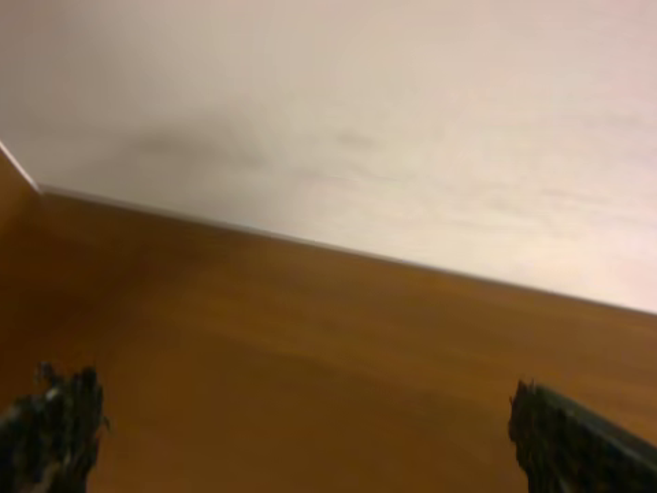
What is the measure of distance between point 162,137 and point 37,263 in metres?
0.265

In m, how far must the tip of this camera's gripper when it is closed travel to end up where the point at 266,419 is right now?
0.378

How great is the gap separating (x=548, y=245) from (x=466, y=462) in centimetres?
22.7

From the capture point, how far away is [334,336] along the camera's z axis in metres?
0.496

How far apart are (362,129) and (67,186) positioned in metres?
0.492

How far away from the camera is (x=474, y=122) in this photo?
14.87 inches

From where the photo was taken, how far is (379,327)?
0.499 m

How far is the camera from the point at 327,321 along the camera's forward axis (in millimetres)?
508

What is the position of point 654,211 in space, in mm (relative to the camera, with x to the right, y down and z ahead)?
(283, -30, 390)

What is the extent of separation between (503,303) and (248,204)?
0.326 m

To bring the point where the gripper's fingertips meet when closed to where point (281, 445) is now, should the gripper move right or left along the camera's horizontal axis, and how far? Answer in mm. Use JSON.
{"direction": "left", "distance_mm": 42}

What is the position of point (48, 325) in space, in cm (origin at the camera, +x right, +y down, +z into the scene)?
(-34.2, 9.6, 52.8)

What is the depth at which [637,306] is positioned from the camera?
0.486 m

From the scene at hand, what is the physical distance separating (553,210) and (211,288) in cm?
38.8

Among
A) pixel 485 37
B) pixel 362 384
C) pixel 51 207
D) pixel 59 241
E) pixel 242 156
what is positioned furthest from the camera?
pixel 51 207

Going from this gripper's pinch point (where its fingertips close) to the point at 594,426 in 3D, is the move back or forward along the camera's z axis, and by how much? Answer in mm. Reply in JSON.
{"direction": "back", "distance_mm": 20}

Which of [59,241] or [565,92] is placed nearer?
[565,92]

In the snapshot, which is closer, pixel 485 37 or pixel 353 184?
pixel 485 37

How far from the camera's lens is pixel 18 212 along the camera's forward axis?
656 mm

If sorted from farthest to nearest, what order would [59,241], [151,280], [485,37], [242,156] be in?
[59,241] > [151,280] > [242,156] > [485,37]

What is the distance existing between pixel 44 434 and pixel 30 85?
57.3 centimetres

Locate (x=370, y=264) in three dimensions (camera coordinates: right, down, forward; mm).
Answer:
(51, 23, 554)

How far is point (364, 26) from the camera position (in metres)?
0.344

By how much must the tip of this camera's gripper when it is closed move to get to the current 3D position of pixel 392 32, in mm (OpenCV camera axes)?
(52, -198, 245)

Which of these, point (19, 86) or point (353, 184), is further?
point (19, 86)

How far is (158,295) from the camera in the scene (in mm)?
547

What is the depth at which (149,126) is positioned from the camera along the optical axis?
0.505 m
